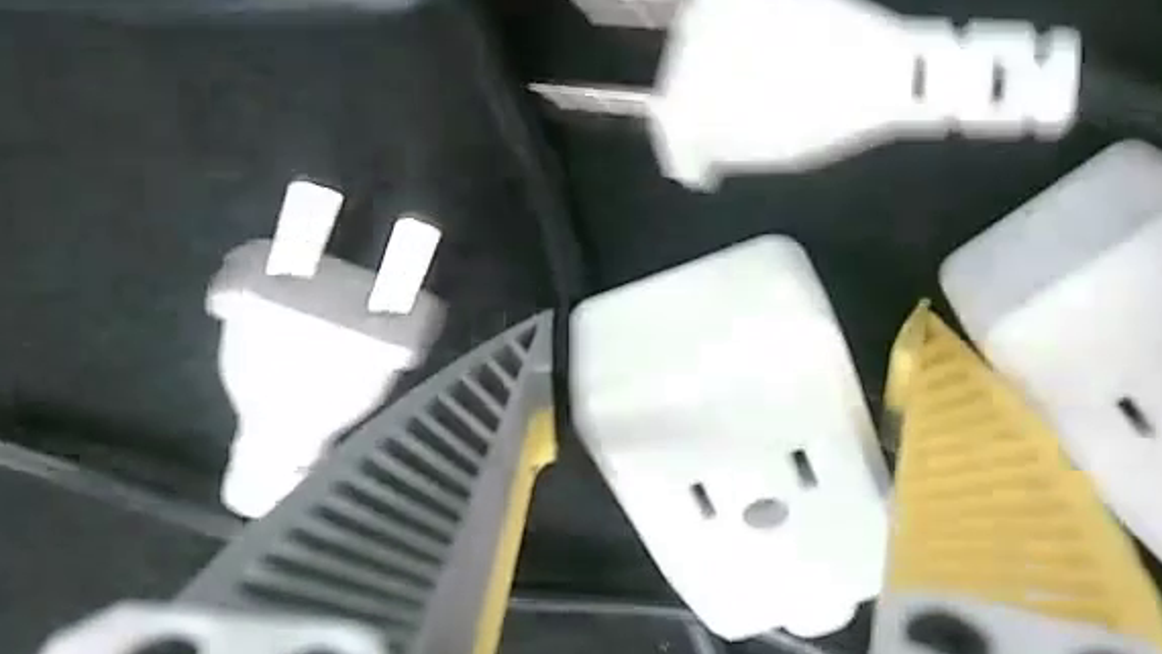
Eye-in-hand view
I'm about to grab the white outlet socket near column 726, row 465. How wide is it?

31 mm.

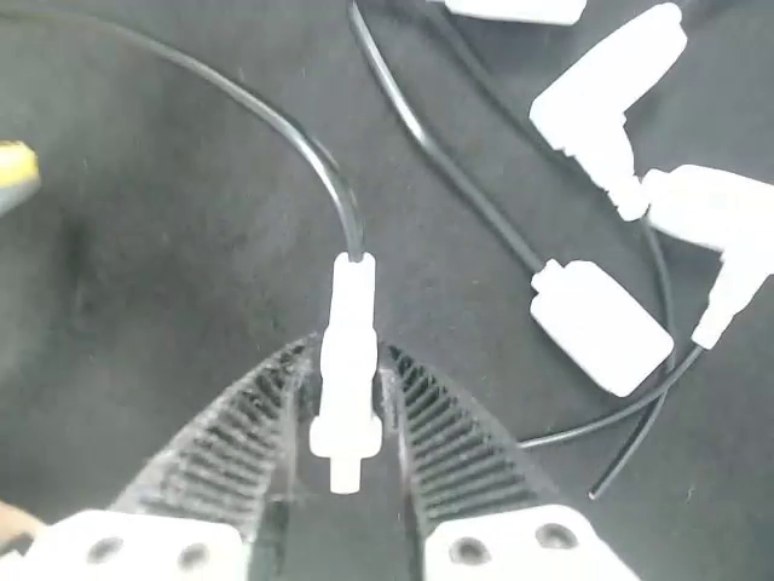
I'm about to grab the flat white block near column 600, row 324. How wide is it?

32 mm.

